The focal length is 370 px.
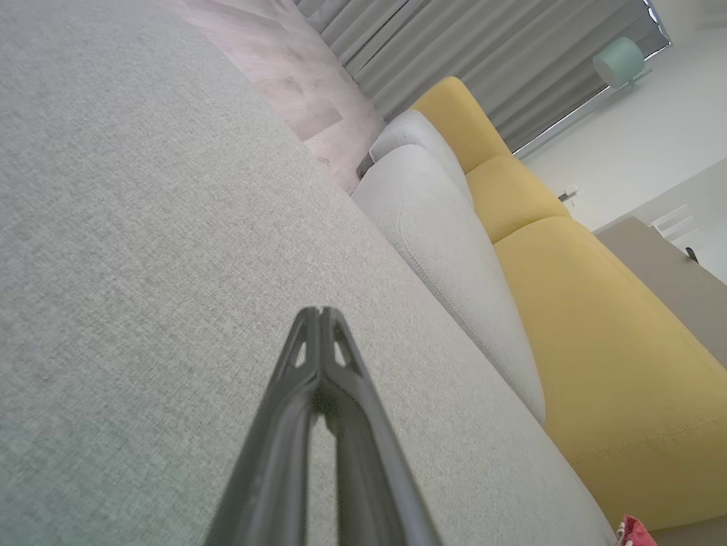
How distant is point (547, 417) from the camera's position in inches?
34.28

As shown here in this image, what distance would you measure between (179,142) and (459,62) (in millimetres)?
3561

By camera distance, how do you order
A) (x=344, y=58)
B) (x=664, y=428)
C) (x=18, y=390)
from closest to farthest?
(x=18, y=390) < (x=664, y=428) < (x=344, y=58)

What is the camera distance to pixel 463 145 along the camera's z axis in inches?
106.51

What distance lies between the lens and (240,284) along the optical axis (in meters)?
0.194

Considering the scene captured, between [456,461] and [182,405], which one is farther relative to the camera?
[456,461]

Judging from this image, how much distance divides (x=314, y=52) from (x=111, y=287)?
294.8cm

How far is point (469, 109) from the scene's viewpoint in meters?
2.641

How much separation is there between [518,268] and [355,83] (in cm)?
250.9

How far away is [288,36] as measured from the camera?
7.459 ft

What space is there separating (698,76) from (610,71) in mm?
513

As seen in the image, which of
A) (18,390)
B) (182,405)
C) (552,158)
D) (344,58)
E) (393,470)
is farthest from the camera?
(344,58)

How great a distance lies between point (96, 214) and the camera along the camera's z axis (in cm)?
14.8

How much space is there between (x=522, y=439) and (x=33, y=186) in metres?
0.470

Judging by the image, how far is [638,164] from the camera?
2055 mm

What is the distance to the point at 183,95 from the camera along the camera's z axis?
25.8 cm

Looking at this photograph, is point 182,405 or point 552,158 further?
point 552,158

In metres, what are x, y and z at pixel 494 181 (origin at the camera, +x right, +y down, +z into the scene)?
(0.757, -0.530, 2.277)

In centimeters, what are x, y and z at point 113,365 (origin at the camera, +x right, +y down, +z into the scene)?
(-9.2, 3.4, 12.5)

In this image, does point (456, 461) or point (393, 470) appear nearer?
point (393, 470)

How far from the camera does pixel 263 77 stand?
5.040 feet

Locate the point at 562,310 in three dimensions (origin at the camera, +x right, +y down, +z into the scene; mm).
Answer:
(570, 110, 1131)

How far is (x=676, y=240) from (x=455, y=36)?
2.363 m
